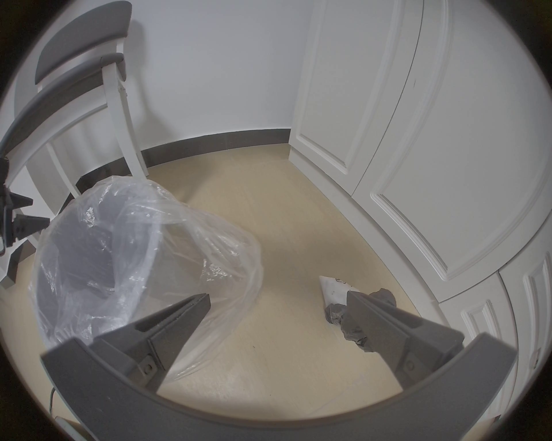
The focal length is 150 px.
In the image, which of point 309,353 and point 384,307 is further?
point 309,353

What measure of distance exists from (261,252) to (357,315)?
31.2 centimetres

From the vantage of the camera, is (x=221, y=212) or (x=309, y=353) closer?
(x=309, y=353)

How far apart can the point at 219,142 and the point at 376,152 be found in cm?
69.3

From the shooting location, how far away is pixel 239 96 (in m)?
0.556

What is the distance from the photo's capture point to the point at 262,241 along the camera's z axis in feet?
1.310

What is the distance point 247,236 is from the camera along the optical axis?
0.402 metres

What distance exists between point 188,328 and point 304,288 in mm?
306

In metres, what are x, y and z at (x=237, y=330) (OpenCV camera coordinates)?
(-0.076, 0.219, 0.250)

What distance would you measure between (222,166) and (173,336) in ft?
2.205

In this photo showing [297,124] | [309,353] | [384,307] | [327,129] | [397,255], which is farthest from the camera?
[297,124]

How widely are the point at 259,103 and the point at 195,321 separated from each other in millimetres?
845

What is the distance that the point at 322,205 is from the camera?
1.719 ft

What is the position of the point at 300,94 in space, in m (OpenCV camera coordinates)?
(0.096, -0.485, 0.463)

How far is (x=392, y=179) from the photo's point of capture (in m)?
0.292

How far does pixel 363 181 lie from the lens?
0.370 metres

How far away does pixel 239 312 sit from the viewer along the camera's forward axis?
0.908 ft

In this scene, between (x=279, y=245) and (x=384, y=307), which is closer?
(x=384, y=307)

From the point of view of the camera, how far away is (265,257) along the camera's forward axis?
1.214ft

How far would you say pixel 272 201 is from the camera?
504mm

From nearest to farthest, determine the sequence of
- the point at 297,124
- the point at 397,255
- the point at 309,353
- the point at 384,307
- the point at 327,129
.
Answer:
the point at 384,307 → the point at 309,353 → the point at 397,255 → the point at 327,129 → the point at 297,124

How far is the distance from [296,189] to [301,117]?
0.292 meters

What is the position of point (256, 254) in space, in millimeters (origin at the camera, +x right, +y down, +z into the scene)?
(-49, 86, 369)
